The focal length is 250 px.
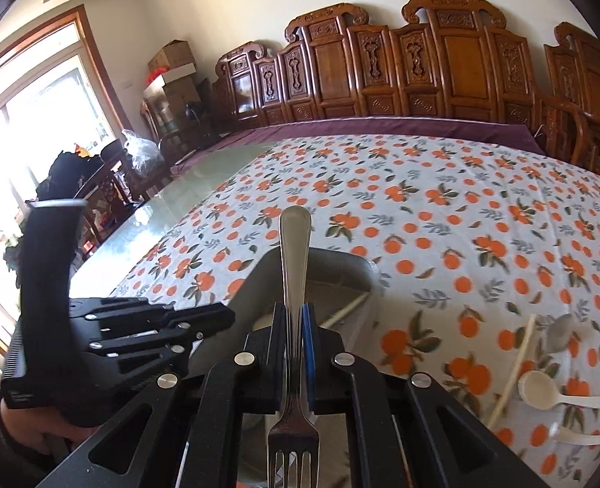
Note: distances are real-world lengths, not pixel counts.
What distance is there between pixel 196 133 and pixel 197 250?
1604 millimetres

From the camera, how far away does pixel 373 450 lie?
0.040 m

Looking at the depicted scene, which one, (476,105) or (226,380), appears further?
(476,105)

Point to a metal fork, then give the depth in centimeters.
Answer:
(294,268), 13.4 centimeters

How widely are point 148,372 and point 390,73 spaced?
1.331m

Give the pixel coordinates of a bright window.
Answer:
(21, 139)

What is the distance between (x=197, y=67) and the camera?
1595 mm

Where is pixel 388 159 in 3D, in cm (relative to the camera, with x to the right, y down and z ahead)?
(17.9, -17.0, 45.9)

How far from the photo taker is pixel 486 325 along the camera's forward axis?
17.6cm

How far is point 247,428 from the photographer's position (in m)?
0.171

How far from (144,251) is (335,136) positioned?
1.866ft

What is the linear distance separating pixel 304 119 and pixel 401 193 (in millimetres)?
1209

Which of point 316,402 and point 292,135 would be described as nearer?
point 316,402

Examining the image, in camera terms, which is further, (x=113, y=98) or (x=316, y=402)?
(x=113, y=98)

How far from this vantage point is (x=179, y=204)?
1.997 ft

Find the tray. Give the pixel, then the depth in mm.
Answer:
(337, 262), 241 mm

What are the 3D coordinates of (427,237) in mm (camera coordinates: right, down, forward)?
(158, -8, 281)

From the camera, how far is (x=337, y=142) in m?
0.604

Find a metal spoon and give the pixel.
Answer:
(559, 333)

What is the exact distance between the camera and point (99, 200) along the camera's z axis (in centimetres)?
118.1

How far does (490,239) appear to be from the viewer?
24.4 centimetres

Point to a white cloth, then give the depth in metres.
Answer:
(435, 204), 0.322 metres

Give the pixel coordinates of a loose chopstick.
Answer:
[514, 375]
